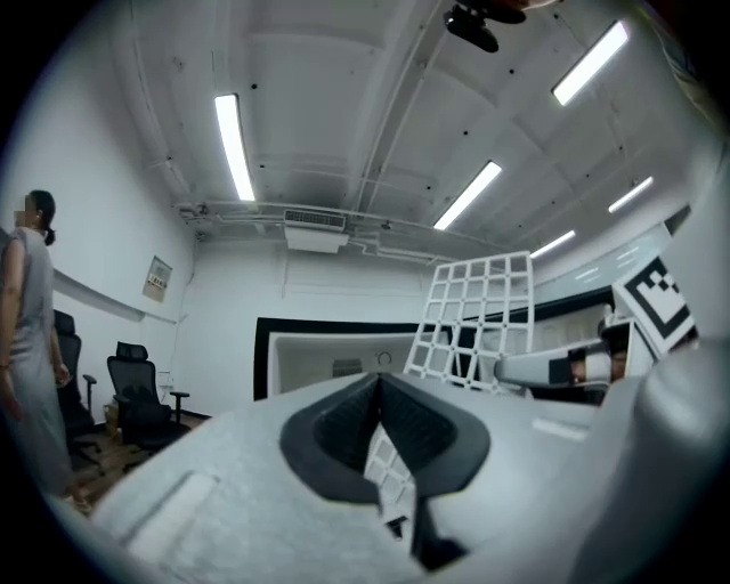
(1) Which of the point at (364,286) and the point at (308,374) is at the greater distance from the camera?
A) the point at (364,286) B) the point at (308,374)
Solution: A
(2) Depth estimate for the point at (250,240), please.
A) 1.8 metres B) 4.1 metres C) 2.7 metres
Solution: C
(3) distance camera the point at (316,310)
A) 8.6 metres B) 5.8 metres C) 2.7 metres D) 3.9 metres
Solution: C
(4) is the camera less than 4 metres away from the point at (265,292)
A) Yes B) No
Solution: A
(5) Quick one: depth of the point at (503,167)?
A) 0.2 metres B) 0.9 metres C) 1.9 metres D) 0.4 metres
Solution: C
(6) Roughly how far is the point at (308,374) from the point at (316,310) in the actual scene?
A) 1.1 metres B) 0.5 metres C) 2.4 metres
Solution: C
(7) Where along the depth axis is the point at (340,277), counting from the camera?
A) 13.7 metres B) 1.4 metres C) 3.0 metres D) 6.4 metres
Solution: C
